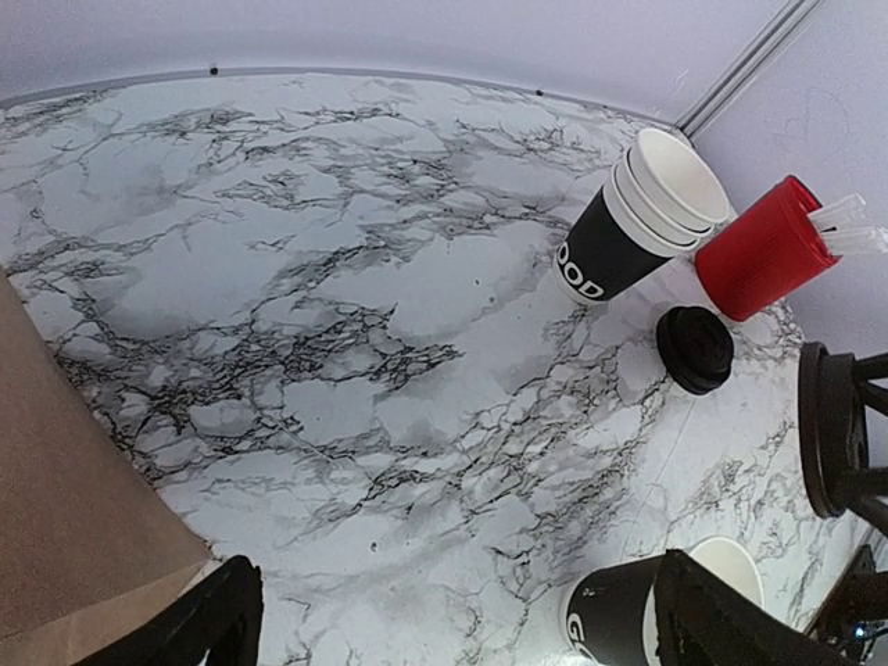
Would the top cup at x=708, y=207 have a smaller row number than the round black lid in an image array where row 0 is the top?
yes
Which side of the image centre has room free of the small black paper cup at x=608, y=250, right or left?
left
